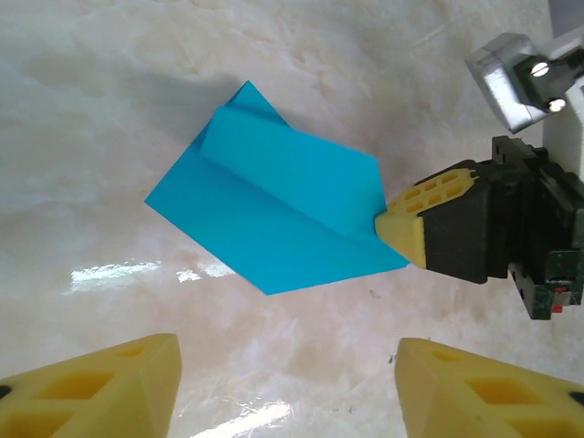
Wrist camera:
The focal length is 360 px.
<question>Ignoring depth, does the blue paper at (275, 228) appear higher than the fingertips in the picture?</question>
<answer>Yes.</answer>
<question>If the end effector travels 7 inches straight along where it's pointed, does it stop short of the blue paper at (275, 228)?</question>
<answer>No.</answer>
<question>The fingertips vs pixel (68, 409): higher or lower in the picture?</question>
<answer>Higher.</answer>
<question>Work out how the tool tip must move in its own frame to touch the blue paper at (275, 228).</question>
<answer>Left: 0.3 inches, then down: 1.0 inches, then forward: 4.8 inches.</answer>
